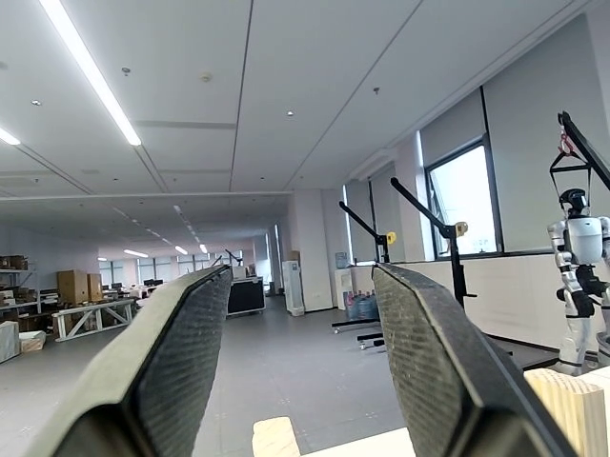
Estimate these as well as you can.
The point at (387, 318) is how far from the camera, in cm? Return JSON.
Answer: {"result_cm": 9.0}
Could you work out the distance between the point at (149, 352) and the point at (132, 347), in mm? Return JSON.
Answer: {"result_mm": 4}
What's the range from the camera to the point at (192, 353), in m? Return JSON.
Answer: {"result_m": 0.076}
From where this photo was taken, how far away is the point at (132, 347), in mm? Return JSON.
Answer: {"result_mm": 64}
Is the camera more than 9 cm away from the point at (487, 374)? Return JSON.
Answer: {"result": false}
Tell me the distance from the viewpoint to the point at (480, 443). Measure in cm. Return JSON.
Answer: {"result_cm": 5.7}
